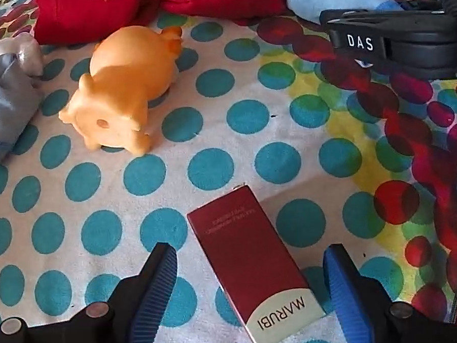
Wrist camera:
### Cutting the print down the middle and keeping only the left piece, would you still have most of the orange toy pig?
yes

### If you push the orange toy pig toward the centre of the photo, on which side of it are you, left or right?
left

